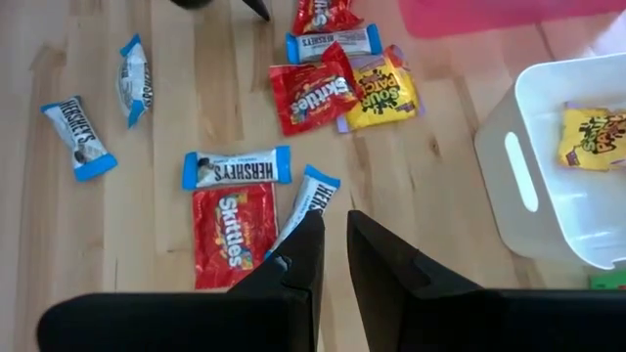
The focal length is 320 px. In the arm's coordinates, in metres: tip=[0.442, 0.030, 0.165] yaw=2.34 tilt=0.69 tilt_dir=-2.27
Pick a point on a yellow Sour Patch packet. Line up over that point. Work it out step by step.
Yellow Sour Patch packet: pixel (592, 147)
Going straight down, the gripper lands at: (340, 260)
Gap right in the picture ~ 0.215 m
Gap up in the picture ~ 0.090 m
Picture right, in the arm's axes = (cos(yaw), sin(yaw)) = (cos(2.34), sin(2.34)) = (-0.696, 0.718)
Picture up, in the arm's axes = (-sin(yaw), cos(yaw)) = (-0.718, -0.696)
Move = gap right * picture right + gap up * picture up = 0.215 * (-0.696, 0.718) + 0.090 * (-0.718, -0.696) = (-0.214, 0.092) m
New position = tip + move = (0.442, 0.030) + (-0.214, 0.092) = (0.228, 0.122) m
Distance to move = sqrt((-0.214)**2 + 0.092**2) = 0.233 m
Lined up already (within 0.02 m)? 0.233 >= 0.02, so no
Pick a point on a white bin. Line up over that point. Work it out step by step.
White bin: pixel (549, 230)
Going straight down, the gripper lands at: (340, 260)
Gap right in the picture ~ 0.133 m
Gap up in the picture ~ 0.013 m
Picture right, in the arm's axes = (cos(yaw), sin(yaw)) = (cos(2.34), sin(2.34)) = (-0.696, 0.718)
Picture up, in the arm's axes = (-sin(yaw), cos(yaw)) = (-0.718, -0.696)
Move = gap right * picture right + gap up * picture up = 0.133 * (-0.696, 0.718) + 0.013 * (-0.718, -0.696) = (-0.102, 0.086) m
New position = tip + move = (0.442, 0.030) + (-0.102, 0.086) = (0.340, 0.116) m
Distance to move = sqrt((-0.102)**2 + 0.086**2) = 0.133 m
Lined up already (within 0.02 m)? 0.133 >= 0.02, so no
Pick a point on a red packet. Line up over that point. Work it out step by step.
Red packet: pixel (236, 231)
Going straight down, the gripper lands at: (340, 260)
Gap right in the picture ~ -0.087 m
Gap up in the picture ~ 0.023 m
Picture right, in the arm's axes = (cos(yaw), sin(yaw)) = (cos(2.34), sin(2.34)) = (-0.696, 0.718)
Picture up, in the arm's axes = (-sin(yaw), cos(yaw)) = (-0.718, -0.696)
Move = gap right * picture right + gap up * picture up = -0.087 * (-0.696, 0.718) + 0.023 * (-0.718, -0.696) = (0.044, -0.078) m
New position = tip + move = (0.442, 0.030) + (0.044, -0.078) = (0.486, -0.048) m
Distance to move = sqrt(0.044**2 + (-0.078)**2) = 0.090 m
Lined up already (within 0.02 m)? 0.090 >= 0.02, so no
